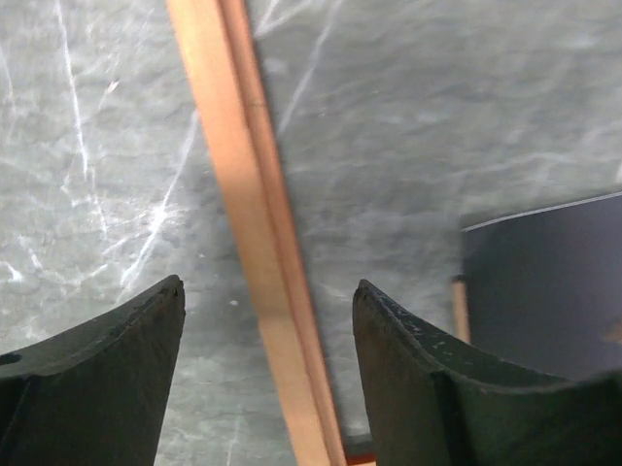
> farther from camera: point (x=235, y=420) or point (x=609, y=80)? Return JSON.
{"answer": "point (x=235, y=420)"}
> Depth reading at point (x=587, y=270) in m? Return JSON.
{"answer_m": 0.186}
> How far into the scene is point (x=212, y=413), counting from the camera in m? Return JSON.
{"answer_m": 0.206}
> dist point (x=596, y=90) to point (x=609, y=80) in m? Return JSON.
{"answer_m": 0.006}
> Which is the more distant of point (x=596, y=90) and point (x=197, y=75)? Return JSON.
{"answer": "point (x=596, y=90)"}
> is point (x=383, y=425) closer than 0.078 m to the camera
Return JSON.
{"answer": false}
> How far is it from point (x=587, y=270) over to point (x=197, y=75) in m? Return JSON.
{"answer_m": 0.177}
